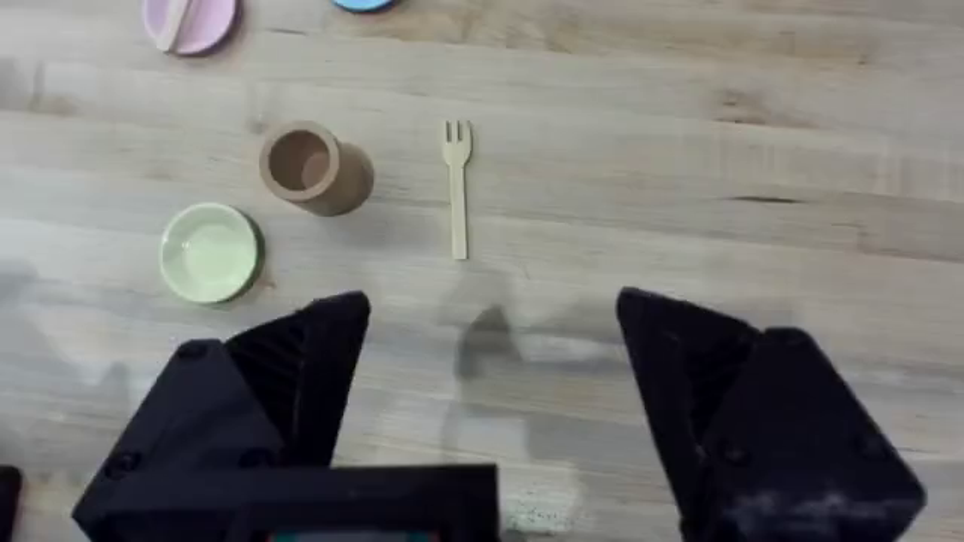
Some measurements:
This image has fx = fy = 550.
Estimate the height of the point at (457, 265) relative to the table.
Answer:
Its height is 0.0cm.
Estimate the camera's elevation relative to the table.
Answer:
It's 42.4cm up.
